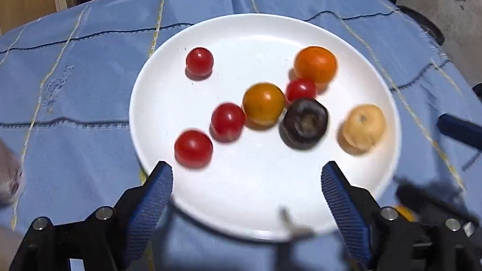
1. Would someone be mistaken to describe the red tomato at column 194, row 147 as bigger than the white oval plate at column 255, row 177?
yes
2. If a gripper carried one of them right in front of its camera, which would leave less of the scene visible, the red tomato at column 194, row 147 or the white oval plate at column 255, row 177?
the white oval plate
